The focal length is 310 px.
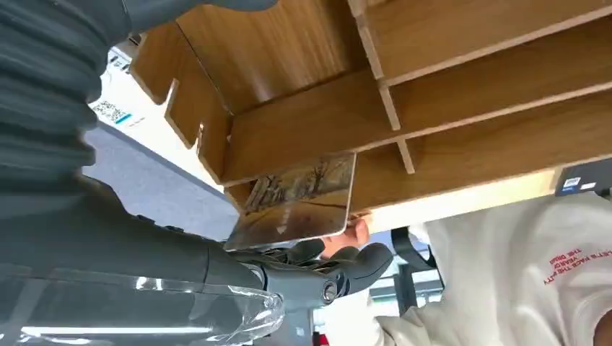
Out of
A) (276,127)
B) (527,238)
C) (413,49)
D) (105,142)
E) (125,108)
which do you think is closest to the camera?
(413,49)

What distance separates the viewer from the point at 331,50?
173 mm

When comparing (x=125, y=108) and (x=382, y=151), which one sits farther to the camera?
(x=125, y=108)

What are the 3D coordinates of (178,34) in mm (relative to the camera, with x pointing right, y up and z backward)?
(-71, 79, -173)

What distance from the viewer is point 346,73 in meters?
0.180

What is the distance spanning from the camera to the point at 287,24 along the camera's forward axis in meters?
0.167

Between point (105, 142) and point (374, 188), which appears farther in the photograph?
point (105, 142)

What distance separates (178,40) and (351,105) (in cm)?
10.3

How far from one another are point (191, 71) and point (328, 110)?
0.268ft

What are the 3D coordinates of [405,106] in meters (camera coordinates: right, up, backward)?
(0.047, 0.033, -0.148)

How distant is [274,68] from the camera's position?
182mm

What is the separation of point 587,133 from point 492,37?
0.064 m

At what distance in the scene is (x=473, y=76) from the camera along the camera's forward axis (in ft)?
0.465

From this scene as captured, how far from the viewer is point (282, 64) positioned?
181 millimetres

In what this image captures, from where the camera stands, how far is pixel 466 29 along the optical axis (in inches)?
4.81

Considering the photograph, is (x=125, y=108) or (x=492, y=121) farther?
(x=125, y=108)

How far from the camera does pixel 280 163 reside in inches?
6.48

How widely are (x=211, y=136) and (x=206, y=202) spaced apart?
2.128 meters

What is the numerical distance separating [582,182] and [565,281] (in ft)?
0.696

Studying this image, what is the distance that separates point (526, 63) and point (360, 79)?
77mm

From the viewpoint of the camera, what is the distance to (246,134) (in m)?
0.189

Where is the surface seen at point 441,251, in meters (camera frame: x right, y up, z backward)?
(0.306, -0.174, -0.706)

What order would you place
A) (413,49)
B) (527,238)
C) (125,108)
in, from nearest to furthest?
(413,49), (125,108), (527,238)
